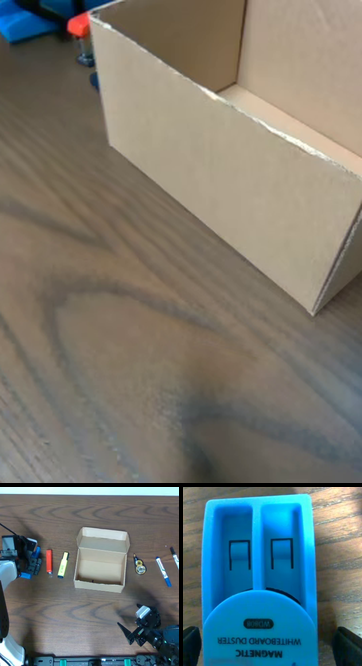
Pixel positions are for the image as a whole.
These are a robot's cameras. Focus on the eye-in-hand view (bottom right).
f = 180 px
[request] Tell me the distance from the viewpoint to the blue magnetic whiteboard duster @ (259, 580). Report lengths in centimeters.
[reply] 7.7
[request] Tell me the distance from the viewpoint to point (356, 521). Report lengths in centimeters.
[reply] 10.0
[request] Tell me the distance from the viewpoint to point (258, 620). Report lengths in centimeters.
[reply] 7.3
[request] Tell me the distance from the viewpoint to point (295, 586). Report lengths in centimeters.
[reply] 8.5
[request] Tell me the distance from the viewpoint to point (249, 608). Report lengths in centimeters.
[reply] 7.4
